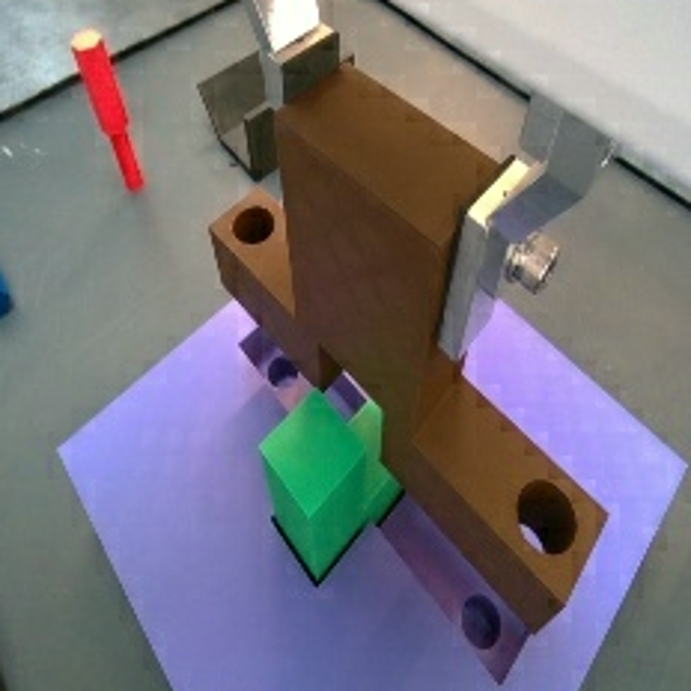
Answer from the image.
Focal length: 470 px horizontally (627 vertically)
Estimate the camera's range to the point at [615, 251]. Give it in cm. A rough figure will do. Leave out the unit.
38
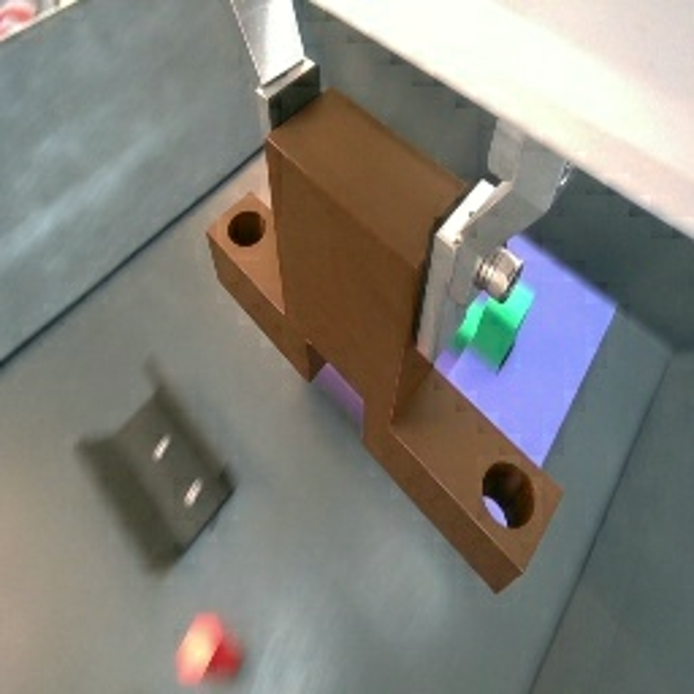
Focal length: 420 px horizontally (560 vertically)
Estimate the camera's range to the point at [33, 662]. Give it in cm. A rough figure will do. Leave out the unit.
35
